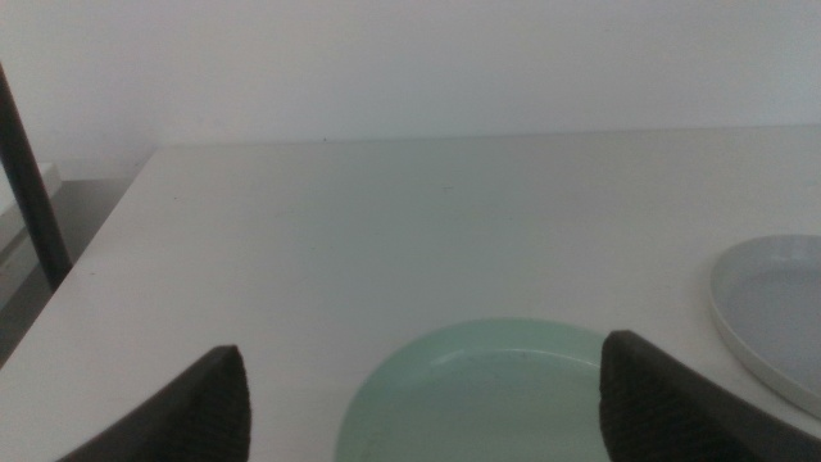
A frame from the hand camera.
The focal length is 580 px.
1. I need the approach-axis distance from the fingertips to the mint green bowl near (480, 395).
About 15.7 centimetres
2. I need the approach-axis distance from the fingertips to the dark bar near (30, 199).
About 29.5 centimetres
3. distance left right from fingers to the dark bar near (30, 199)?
27.3 centimetres left
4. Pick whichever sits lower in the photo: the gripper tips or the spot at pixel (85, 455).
The spot at pixel (85, 455)
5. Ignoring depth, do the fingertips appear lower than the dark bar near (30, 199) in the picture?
Yes
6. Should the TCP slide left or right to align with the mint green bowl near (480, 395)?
Right
